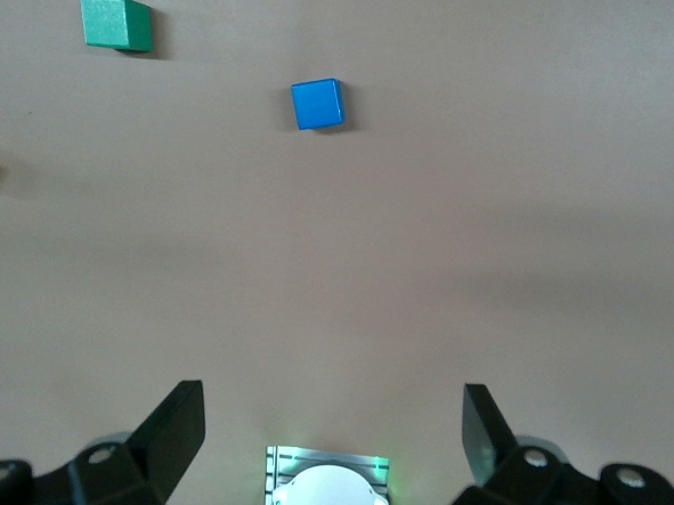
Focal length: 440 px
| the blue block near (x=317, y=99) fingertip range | 379 mm. |
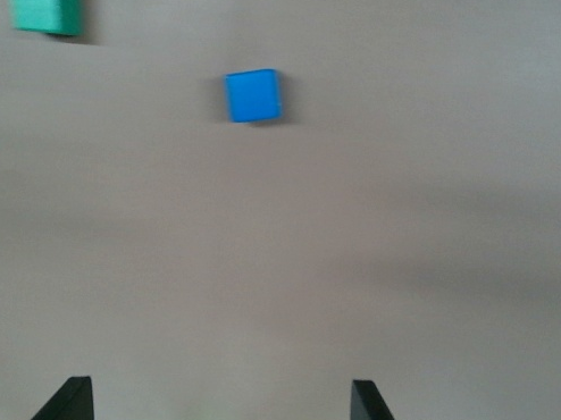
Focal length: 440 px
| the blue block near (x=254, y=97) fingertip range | 346 mm. |
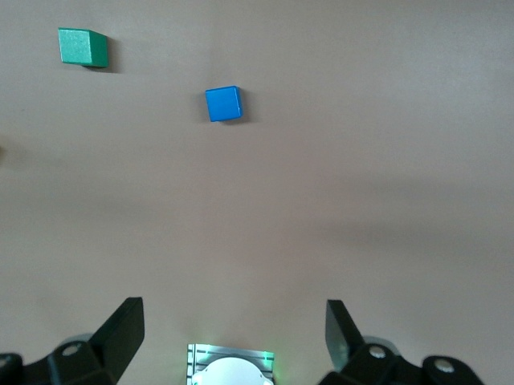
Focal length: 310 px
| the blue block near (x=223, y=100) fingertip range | 382 mm. |
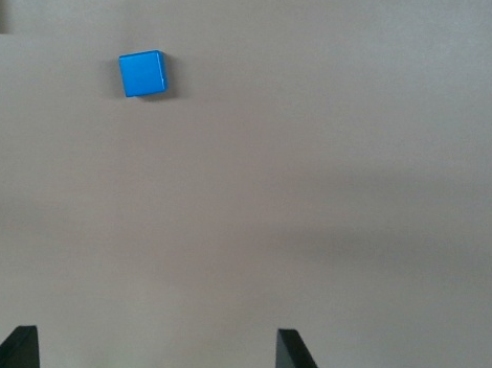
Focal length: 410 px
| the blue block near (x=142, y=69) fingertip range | 382 mm. |
